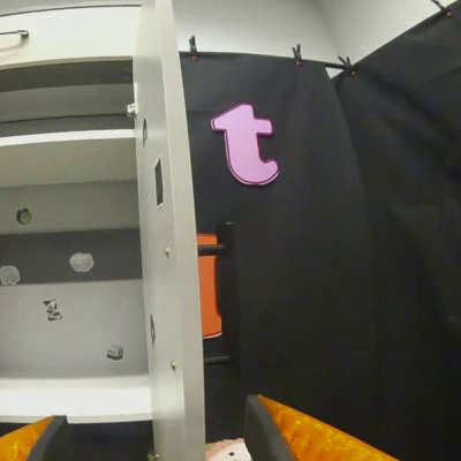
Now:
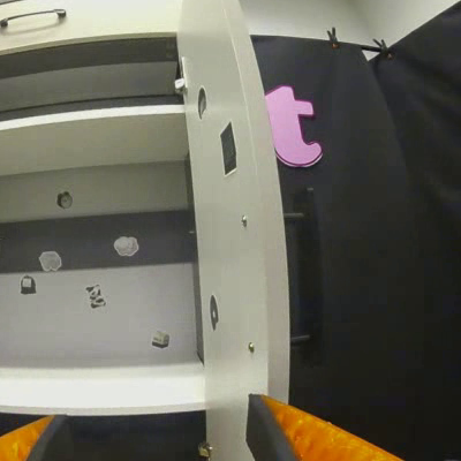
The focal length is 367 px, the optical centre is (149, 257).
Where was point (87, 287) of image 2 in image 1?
[44, 301]
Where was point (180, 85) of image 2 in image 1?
[131, 110]
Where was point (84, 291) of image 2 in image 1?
[41, 304]
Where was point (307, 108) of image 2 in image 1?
[265, 127]
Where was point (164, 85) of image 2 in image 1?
[120, 107]
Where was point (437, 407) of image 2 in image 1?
[393, 416]
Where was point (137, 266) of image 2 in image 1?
[92, 282]
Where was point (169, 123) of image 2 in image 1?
[121, 146]
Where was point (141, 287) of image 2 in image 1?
[96, 302]
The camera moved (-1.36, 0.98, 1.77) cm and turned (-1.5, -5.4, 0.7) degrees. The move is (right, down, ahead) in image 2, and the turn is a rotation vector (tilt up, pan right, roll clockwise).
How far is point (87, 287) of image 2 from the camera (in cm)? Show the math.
Match in image 1: (44, 301)
Lens distortion: too large to triangulate
Depth by eye ~ 43.4 cm
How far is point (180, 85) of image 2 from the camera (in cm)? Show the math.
Match in image 1: (131, 110)
Lens distortion: too large to triangulate
Depth by eye ~ 26.9 cm
